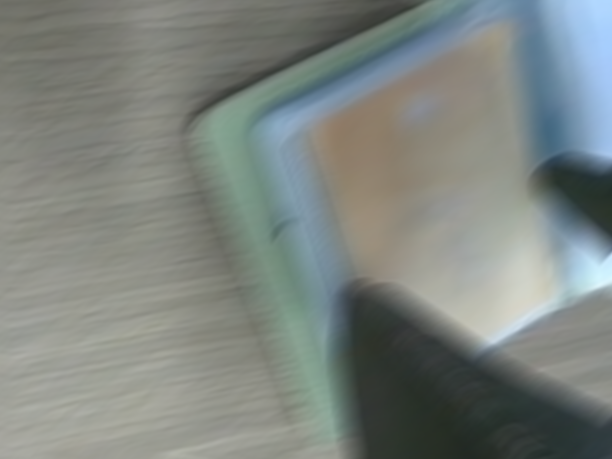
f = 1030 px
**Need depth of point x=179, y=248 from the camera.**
About 9.5 inches.

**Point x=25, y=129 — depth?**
About 8.3 inches.

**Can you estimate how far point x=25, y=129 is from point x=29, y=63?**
About 0.6 inches.

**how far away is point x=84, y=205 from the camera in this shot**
About 8.9 inches.

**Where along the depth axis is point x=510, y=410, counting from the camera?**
About 3.8 inches.

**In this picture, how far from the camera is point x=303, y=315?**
About 10.3 inches.

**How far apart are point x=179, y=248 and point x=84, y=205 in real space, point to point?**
About 1.1 inches.

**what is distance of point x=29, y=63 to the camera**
About 8.1 inches.

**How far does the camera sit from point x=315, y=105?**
About 9.1 inches.

